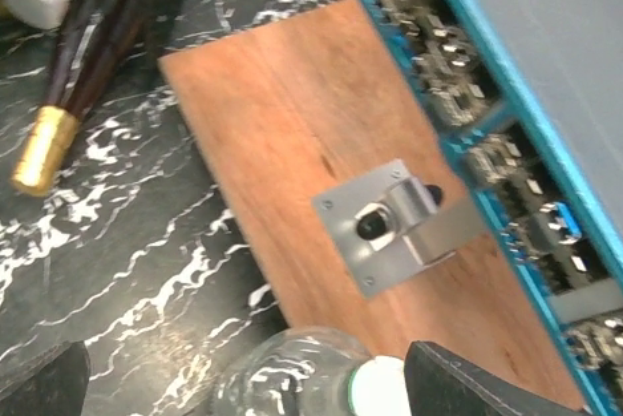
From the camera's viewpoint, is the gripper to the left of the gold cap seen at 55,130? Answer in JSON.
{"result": false}

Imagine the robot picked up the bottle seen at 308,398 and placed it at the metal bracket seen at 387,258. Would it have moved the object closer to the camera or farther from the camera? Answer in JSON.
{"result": "farther"}

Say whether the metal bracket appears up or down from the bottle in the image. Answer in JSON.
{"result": "up"}

